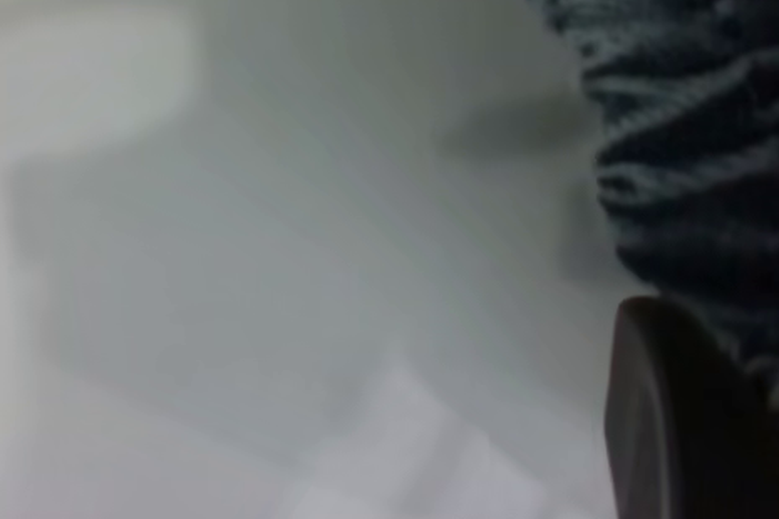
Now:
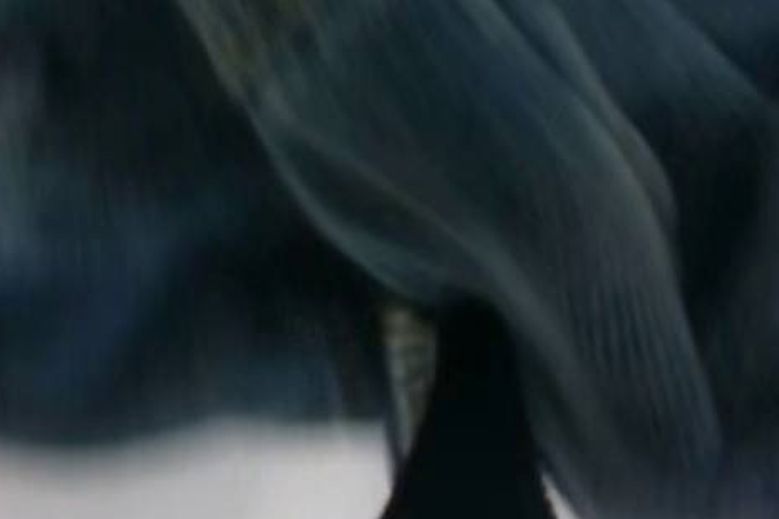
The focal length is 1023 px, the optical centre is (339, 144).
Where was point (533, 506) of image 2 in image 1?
on the gripper
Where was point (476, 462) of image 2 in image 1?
on the gripper
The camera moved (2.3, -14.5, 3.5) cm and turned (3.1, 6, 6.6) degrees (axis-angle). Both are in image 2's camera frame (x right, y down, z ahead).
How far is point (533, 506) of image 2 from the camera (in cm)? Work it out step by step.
Match in image 1: it moves with the camera, so can't triangulate
Depth by eye ≈ 8.5 cm
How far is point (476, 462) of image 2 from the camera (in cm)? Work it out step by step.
Match in image 1: it moves with the camera, so can't triangulate
Depth by eye ≈ 9.2 cm
